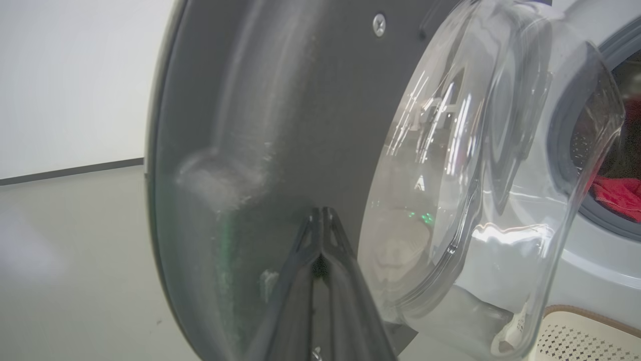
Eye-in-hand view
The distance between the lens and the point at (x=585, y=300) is 16.9 inches.
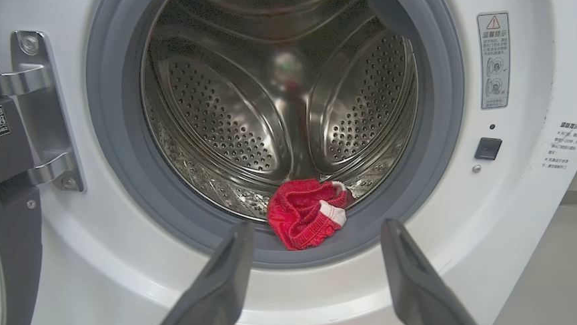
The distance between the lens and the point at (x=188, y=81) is 26.3 inches.
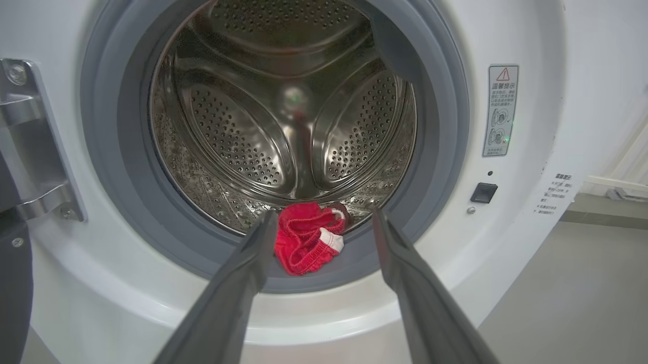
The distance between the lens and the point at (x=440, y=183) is 9.6 inches.
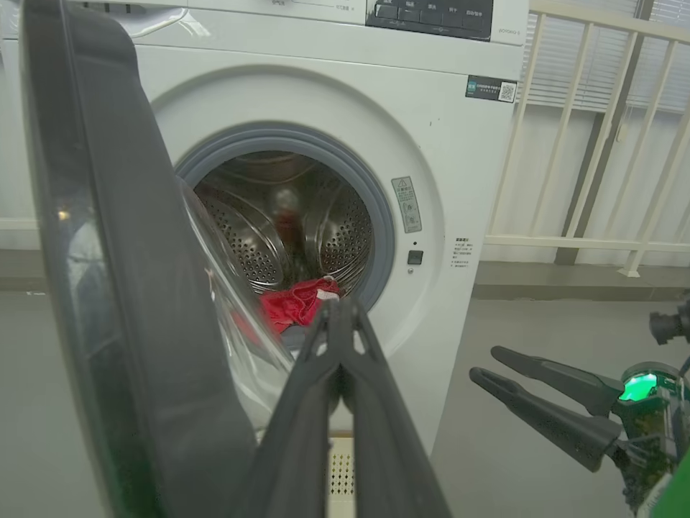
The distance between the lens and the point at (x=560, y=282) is 60.9 inches.
